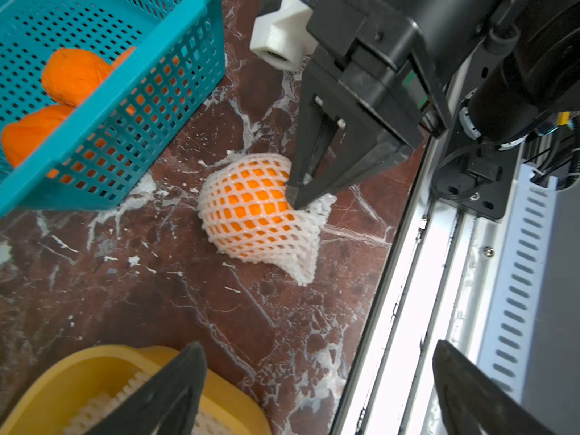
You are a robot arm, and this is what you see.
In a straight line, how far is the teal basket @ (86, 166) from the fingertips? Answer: Roughly 8.1 inches.
